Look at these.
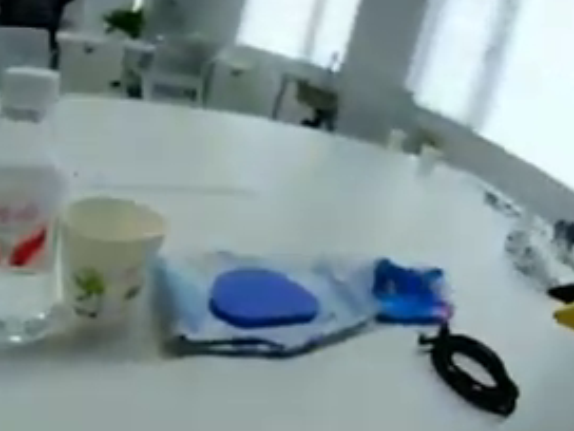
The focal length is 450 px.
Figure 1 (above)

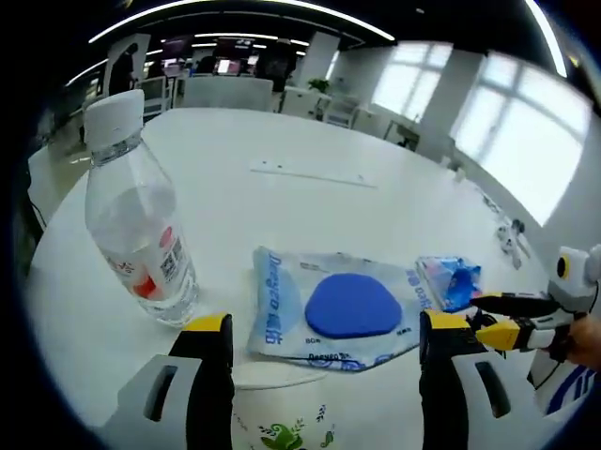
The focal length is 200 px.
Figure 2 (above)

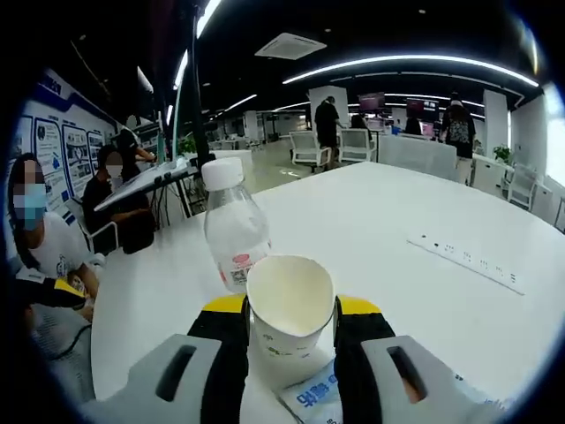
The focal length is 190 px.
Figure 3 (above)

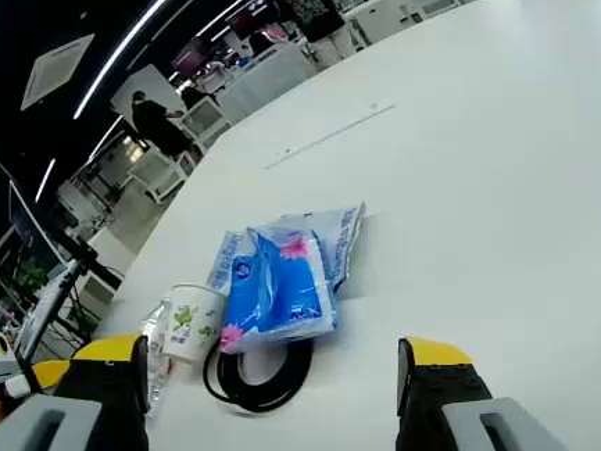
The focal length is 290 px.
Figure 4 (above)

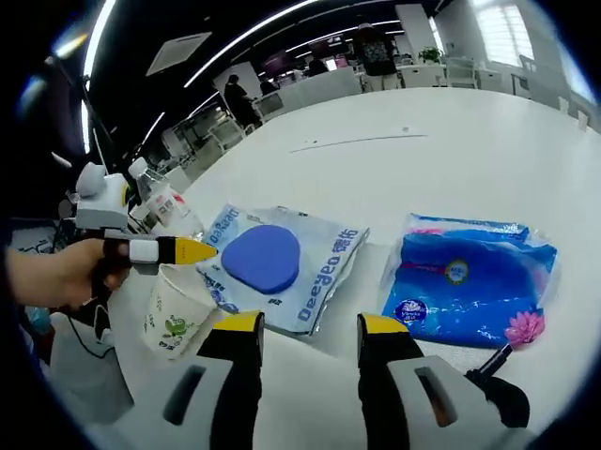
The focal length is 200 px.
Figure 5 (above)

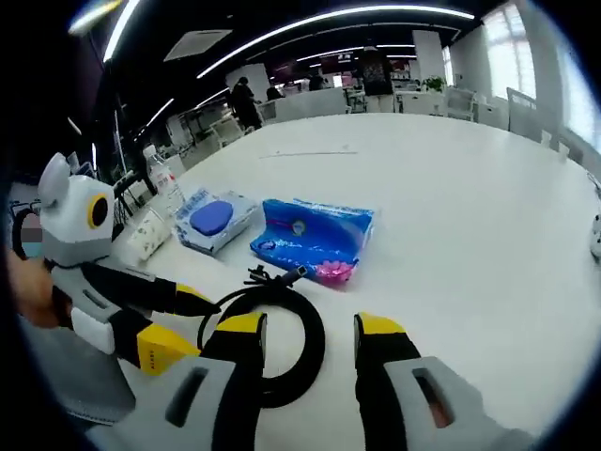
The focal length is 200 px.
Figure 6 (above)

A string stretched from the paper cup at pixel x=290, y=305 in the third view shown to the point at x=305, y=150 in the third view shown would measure 3.07 m.
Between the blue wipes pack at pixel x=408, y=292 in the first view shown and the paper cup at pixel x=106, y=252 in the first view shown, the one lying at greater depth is the blue wipes pack.
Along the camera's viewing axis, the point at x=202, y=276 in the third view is 0.26 m out.
